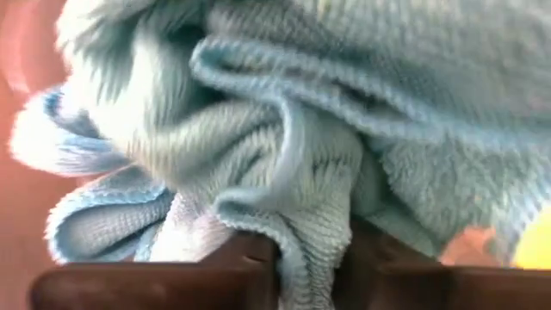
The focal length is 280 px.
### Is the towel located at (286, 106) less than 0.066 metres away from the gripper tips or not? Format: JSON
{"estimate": true}

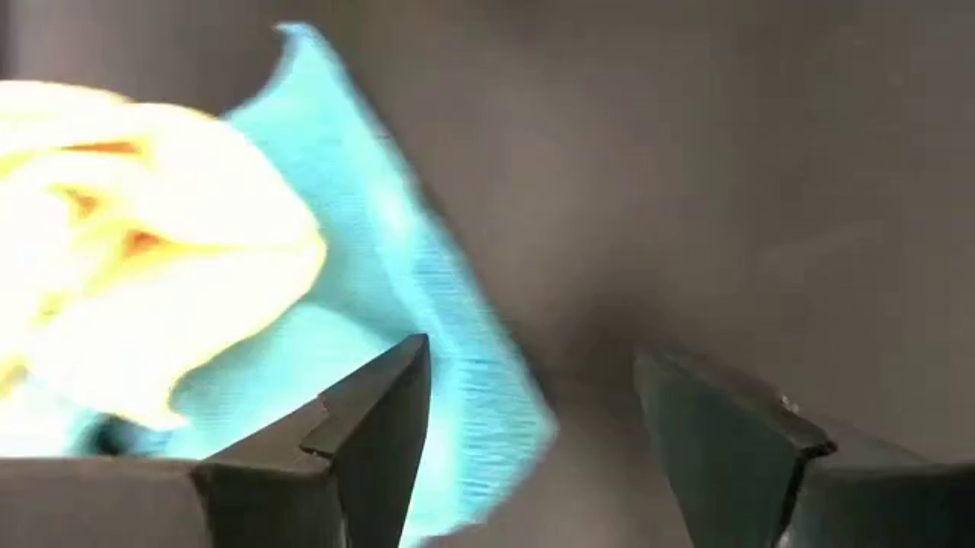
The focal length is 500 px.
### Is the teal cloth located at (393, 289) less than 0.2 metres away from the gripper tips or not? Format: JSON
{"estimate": true}

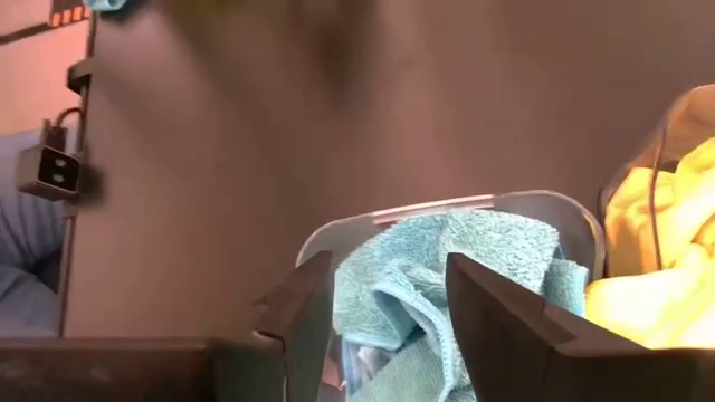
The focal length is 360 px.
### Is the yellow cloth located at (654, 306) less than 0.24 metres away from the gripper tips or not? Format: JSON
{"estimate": true}

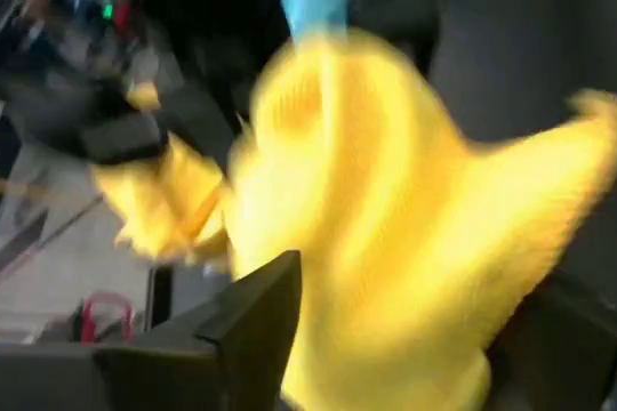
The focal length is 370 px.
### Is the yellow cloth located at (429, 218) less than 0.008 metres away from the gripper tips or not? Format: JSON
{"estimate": false}

